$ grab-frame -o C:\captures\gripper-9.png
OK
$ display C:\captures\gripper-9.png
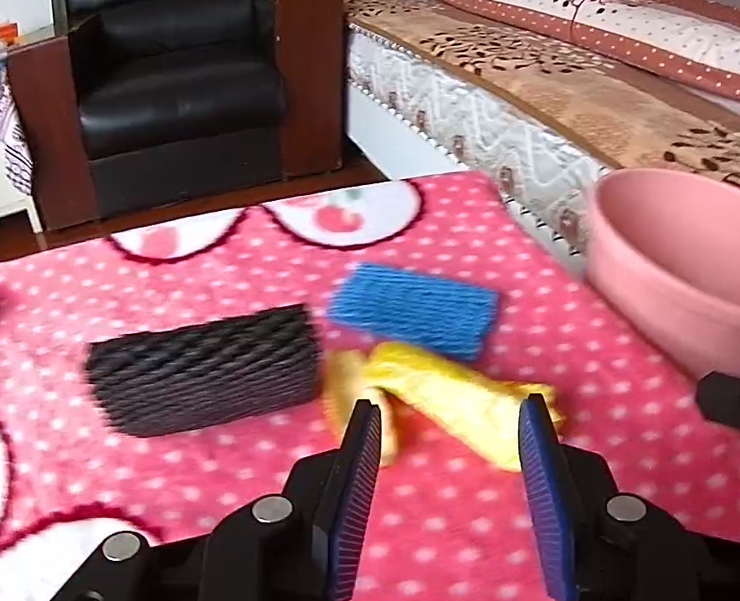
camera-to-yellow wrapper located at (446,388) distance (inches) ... 9
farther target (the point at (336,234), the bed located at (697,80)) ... bed located at (697,80)
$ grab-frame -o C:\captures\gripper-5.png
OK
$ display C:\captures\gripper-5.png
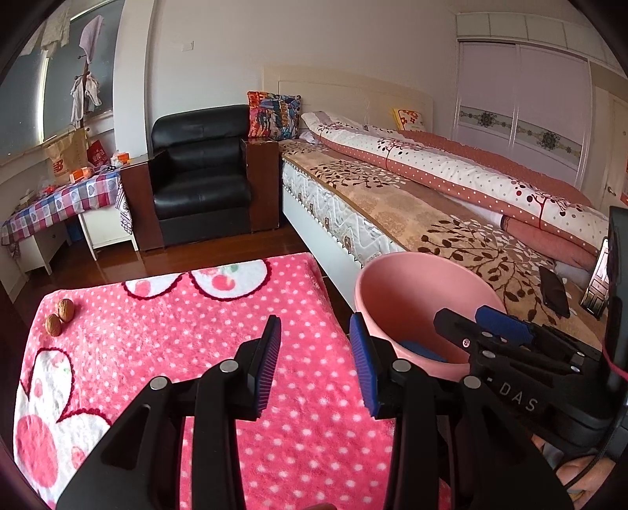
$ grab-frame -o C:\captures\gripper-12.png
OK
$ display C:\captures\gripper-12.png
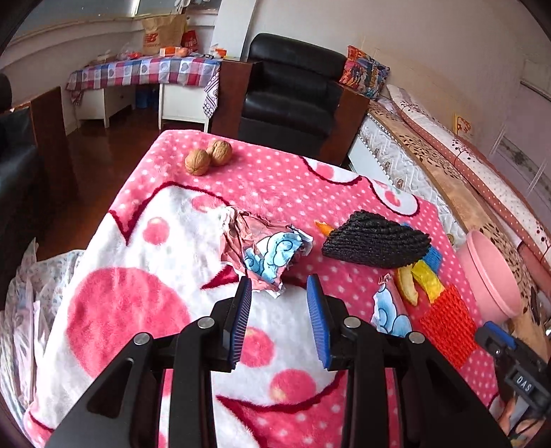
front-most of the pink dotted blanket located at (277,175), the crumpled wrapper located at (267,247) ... crumpled wrapper
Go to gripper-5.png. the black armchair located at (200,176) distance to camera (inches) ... 50
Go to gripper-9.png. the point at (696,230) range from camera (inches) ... 17
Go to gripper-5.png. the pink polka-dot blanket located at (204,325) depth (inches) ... 11
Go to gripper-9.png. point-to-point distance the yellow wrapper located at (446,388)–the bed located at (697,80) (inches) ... 29
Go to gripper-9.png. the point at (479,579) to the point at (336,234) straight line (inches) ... 10
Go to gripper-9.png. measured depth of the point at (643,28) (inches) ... 28
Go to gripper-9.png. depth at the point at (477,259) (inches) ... 14
